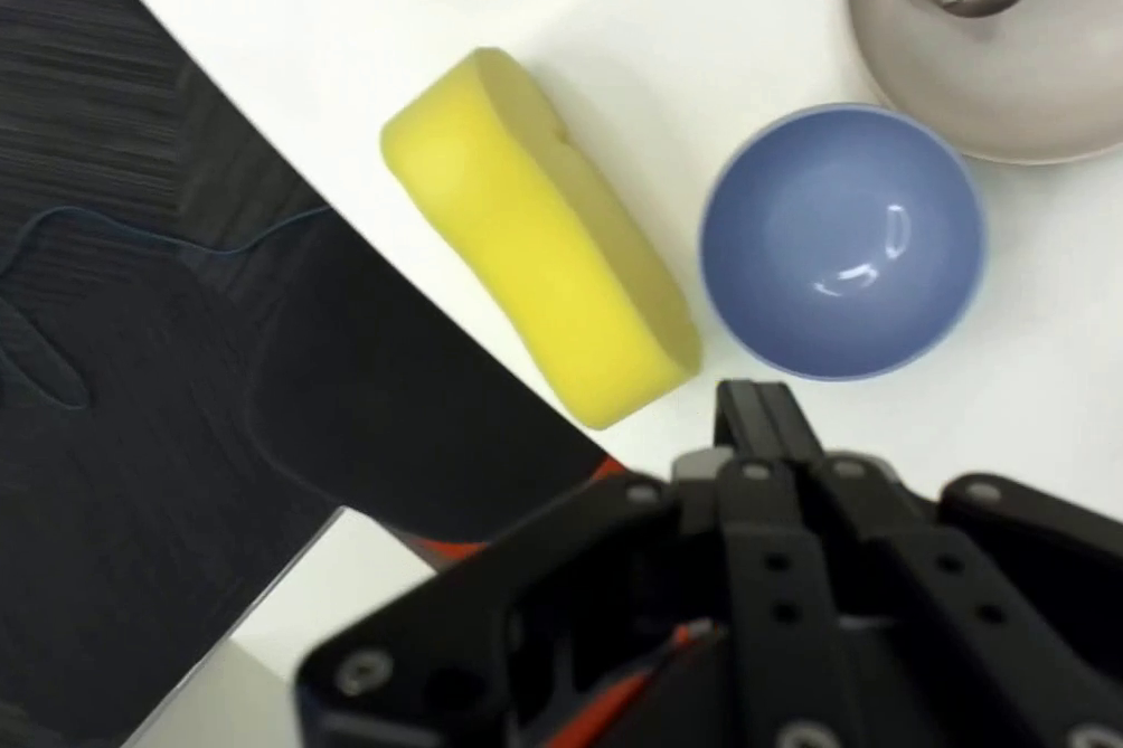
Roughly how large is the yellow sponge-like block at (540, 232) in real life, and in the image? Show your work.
Physical span ≈ 20.7 cm
Opposite edges: (433, 85), (659, 396)
Span in pixels = sqrt((659 - 433)^2 + (396 - 85)^2) = 384 px
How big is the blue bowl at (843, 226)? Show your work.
Physical span ≈ 15.1 cm
Opposite edges: (700, 252), (984, 232)
Span in pixels = sqrt((984 - 700)^2 + (252 - 232)^2) = 285 px
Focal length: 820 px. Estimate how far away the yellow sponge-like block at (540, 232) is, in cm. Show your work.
Distance = focal length * physical span / span in pixels = 820 * 20.7 / 384 = 44.2 cm
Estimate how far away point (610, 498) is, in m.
0.118
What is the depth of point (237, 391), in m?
1.508
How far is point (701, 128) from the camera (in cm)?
52.0
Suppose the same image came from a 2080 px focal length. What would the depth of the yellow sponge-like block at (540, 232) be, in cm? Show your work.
Distance = focal length * physical span / span in pixels = 2080 * 20.7 / 384 = 112.1 cm
